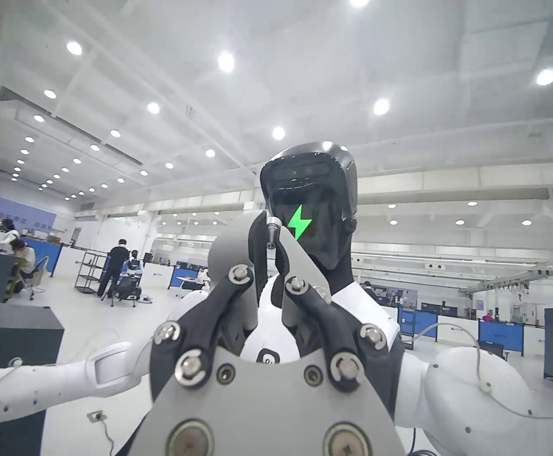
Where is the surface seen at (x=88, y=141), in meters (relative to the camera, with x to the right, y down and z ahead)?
(-5.346, -2.613, 5.762)

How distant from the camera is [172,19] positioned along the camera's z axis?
3.126m

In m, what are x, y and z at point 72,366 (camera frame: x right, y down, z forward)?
(-0.448, 0.312, 0.429)

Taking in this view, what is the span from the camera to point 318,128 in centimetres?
476.1

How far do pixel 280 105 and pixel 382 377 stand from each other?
5.131 metres

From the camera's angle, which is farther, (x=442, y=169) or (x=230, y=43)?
(x=442, y=169)

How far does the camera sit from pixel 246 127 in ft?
16.492

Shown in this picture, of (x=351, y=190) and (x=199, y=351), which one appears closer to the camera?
(x=199, y=351)

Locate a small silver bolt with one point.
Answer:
(271,232)

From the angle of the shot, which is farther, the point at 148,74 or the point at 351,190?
the point at 148,74

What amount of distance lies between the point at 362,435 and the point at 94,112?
23.841 feet

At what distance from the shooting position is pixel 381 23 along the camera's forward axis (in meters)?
2.778

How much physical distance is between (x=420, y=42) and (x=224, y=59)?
325.0cm

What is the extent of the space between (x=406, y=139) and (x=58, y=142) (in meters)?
9.510

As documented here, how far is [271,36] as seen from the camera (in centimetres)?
323.7

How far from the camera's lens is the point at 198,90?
14.019 feet

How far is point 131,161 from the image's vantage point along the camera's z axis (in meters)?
6.613

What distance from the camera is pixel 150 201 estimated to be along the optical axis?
748.9 cm
